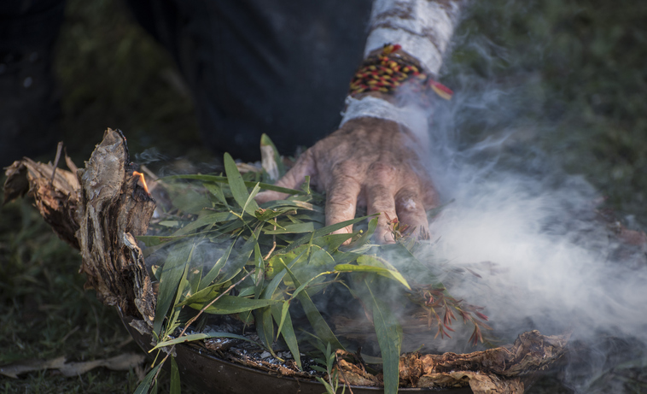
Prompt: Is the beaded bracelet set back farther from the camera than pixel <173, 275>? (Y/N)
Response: Y

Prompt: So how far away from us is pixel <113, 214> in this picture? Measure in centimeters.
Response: 30.2 centimeters

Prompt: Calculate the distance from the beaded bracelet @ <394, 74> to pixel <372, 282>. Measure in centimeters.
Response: 22.3 centimeters

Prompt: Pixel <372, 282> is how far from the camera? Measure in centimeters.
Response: 29.7 centimeters

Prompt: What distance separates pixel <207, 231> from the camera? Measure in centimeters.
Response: 32.8 centimeters

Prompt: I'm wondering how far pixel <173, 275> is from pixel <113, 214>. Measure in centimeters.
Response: 4.6 centimeters

